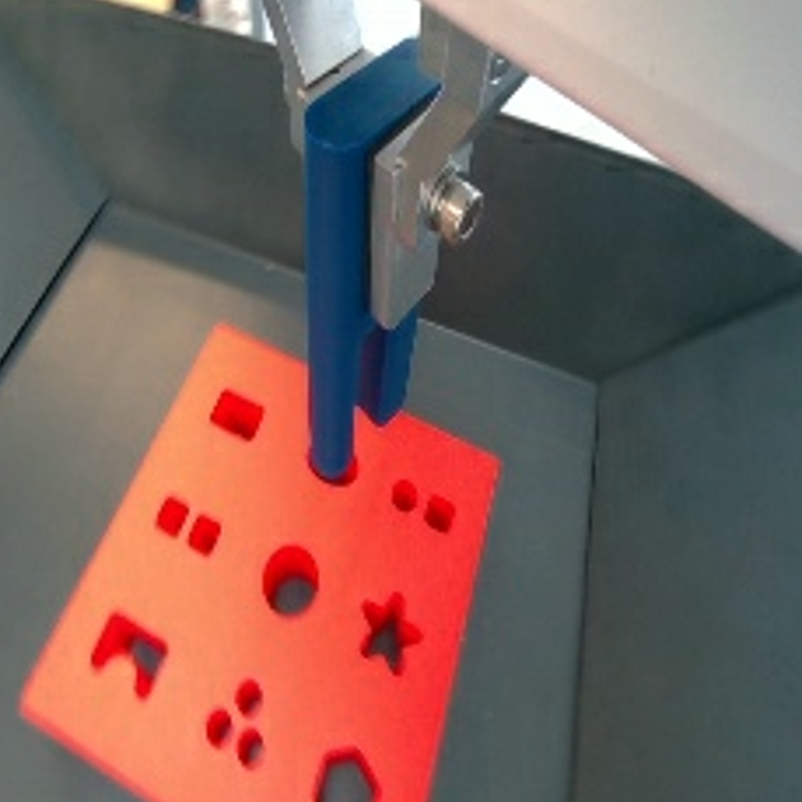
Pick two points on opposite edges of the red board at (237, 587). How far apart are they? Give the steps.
True size ≈ 22.7 cm
Opposite edges: (114, 526), (450, 694)
Size in pixels = √((450 − 114)² + (694 − 526)²) = 376 px
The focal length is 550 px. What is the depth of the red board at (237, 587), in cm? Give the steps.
Depth = focal length × true size ÷ size in pixels = 550 × 22.7 ÷ 376 = 33.2 cm
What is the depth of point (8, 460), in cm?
43.1
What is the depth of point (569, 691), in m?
0.371
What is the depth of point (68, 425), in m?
0.446
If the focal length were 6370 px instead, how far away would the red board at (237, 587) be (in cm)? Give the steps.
Depth = focal length × true size ÷ size in pixels = 6370 × 22.7 ÷ 376 = 384.6 cm
